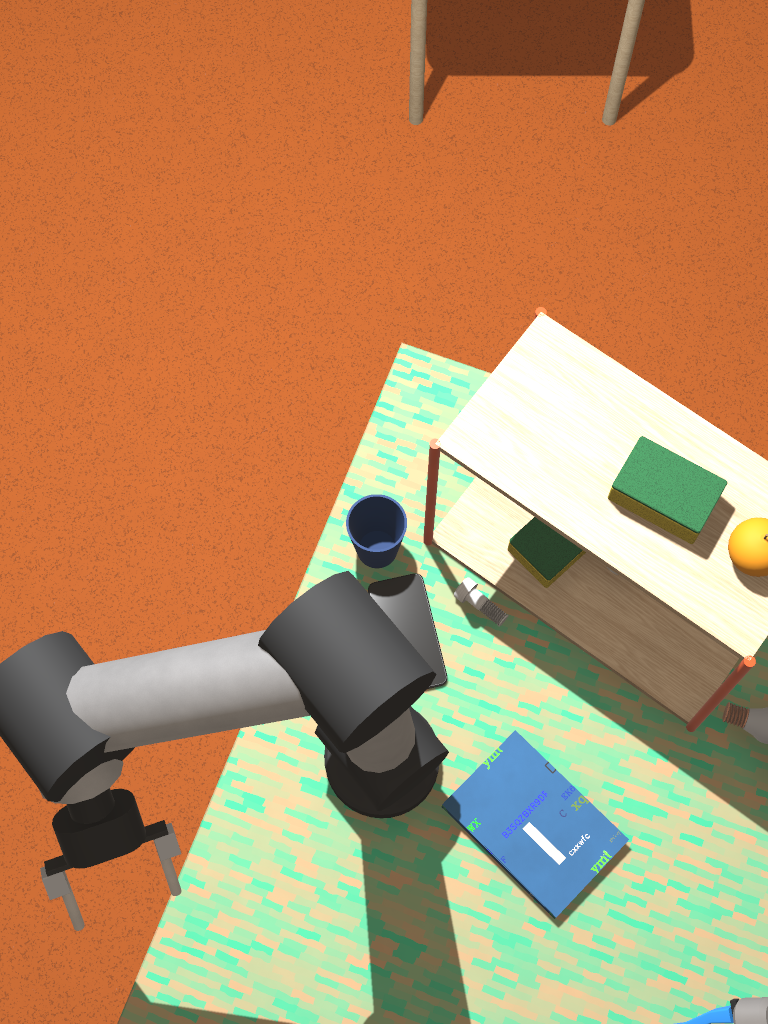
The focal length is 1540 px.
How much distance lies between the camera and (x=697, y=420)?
1.672 meters

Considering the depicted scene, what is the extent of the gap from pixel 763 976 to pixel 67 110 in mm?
2114

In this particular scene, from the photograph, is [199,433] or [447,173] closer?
[199,433]

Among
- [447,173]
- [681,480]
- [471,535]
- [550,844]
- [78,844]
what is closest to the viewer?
[78,844]

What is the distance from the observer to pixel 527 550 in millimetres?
1914

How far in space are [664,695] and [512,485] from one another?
1.338ft

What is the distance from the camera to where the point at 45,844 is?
255.0 centimetres

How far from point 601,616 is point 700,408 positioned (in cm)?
99.4

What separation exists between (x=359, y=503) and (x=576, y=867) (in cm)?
50.6

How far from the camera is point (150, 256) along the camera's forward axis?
2924 millimetres

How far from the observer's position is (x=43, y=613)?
8.810ft

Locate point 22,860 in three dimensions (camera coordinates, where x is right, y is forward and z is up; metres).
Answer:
(-0.597, 2.541, -0.576)

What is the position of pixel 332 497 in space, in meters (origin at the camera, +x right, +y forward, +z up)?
(-0.092, 2.757, 0.026)

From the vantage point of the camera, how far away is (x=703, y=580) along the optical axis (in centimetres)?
161.0

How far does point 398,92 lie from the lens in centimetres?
304.7

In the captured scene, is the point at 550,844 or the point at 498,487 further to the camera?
the point at 550,844

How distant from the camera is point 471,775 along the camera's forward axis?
6.068ft

